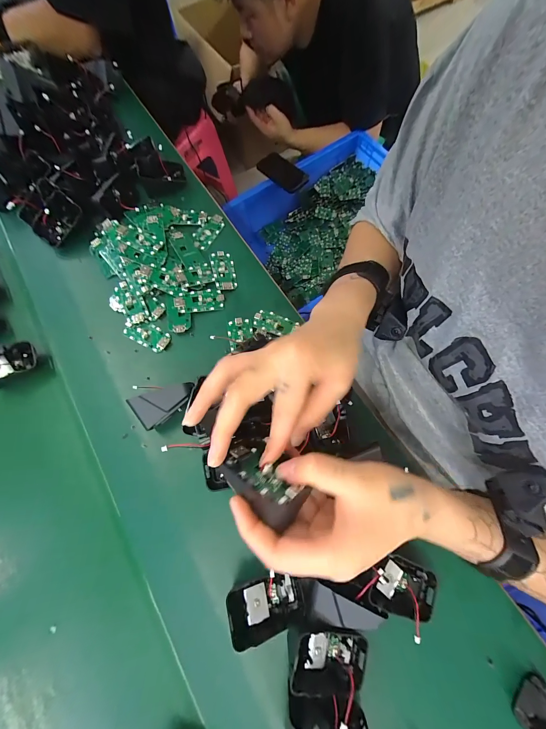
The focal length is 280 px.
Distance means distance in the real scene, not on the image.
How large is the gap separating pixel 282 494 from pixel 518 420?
7.40 inches

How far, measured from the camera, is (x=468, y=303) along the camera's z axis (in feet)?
0.723

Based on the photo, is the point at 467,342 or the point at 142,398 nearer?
the point at 467,342

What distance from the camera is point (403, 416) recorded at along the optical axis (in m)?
0.353

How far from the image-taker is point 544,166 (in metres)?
0.158

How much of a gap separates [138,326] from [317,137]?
36.75 inches

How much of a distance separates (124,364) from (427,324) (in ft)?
1.146

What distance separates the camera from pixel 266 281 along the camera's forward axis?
0.397m

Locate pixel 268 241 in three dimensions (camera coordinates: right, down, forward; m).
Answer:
(-0.015, -0.387, 0.879)

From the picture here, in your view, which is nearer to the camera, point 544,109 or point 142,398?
point 544,109

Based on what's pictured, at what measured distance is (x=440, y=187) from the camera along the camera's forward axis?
0.220 meters

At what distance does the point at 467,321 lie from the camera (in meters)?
0.226

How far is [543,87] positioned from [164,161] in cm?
44.8

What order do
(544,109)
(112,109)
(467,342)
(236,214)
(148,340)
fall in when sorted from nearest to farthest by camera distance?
(544,109)
(467,342)
(148,340)
(112,109)
(236,214)

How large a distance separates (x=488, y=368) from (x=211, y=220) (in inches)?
15.86

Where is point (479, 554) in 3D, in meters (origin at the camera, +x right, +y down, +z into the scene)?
(0.156, 0.144, 0.212)

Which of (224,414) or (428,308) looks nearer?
(224,414)

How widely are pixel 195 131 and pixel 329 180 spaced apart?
0.444m

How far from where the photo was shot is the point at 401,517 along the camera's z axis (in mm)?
183

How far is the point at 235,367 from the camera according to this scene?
0.212 m

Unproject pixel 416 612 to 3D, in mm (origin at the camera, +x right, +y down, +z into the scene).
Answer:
(131, 225, 255)

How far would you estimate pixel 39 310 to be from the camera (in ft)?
1.294

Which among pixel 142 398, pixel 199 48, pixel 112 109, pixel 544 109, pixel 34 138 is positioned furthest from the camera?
pixel 199 48
